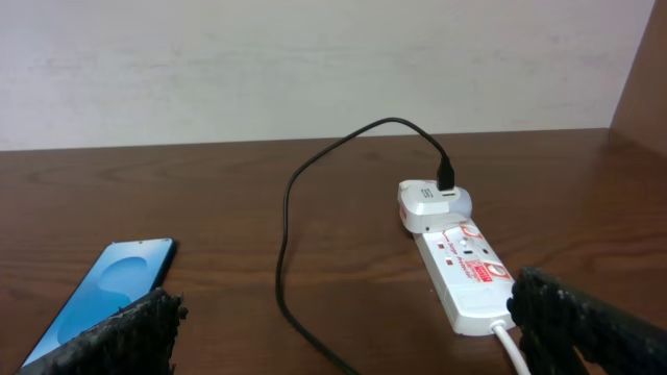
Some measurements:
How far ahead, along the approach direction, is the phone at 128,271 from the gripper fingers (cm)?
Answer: 19.1 cm
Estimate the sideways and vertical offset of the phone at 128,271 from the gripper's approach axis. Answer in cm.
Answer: 19.9 cm to the left; 14.2 cm down
